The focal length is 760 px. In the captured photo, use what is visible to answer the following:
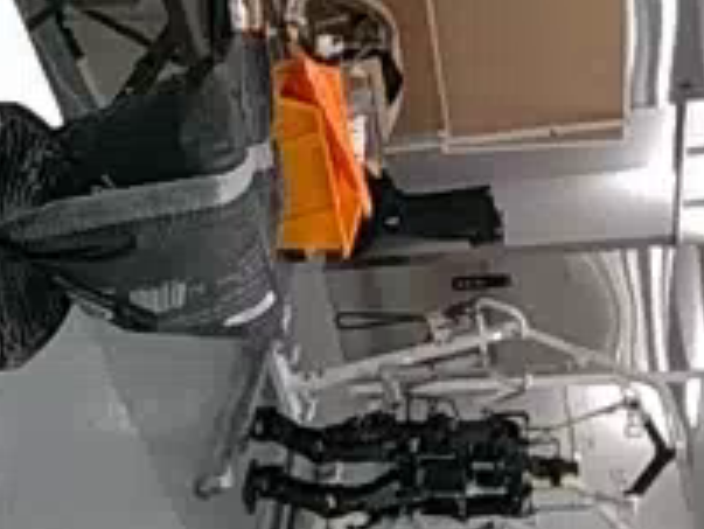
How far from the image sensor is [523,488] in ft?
10.234

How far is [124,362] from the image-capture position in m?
2.427

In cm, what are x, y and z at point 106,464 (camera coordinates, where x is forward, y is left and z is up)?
(227.9, 73.8, -59.9)

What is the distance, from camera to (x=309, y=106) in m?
1.366

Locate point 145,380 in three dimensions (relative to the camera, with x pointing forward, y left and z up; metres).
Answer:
(2.563, 0.701, -0.389)

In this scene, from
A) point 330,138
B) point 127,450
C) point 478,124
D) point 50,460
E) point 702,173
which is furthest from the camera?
point 702,173

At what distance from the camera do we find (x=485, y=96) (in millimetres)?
3715

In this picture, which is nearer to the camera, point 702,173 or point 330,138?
point 330,138

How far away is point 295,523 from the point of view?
3.787m

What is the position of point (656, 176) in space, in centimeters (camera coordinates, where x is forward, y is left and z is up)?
(485.2, -191.9, 55.8)

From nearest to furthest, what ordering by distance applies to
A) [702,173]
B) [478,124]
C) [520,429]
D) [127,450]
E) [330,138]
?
[330,138] → [127,450] → [520,429] → [478,124] → [702,173]

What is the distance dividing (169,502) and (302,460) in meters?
1.154

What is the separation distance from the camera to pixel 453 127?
12.553 feet

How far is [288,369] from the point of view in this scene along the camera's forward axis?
361.9 centimetres

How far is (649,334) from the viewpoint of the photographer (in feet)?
17.817

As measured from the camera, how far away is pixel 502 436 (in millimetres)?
3048

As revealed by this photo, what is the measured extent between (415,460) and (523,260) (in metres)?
2.422

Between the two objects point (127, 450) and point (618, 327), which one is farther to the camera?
point (618, 327)

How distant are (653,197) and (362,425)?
2.801m

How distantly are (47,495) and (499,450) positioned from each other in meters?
1.735

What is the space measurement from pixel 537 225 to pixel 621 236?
543 mm

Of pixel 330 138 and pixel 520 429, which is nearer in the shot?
pixel 330 138

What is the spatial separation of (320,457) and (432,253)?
2.335m
